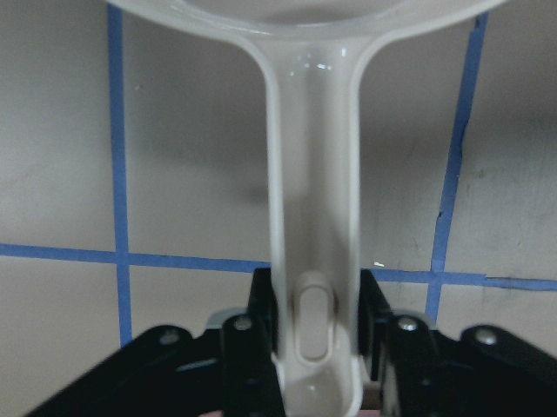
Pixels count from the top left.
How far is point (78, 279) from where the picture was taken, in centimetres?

30.4

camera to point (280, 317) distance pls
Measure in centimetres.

14.8

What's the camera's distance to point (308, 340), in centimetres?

15.3

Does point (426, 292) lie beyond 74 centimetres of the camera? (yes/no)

No.

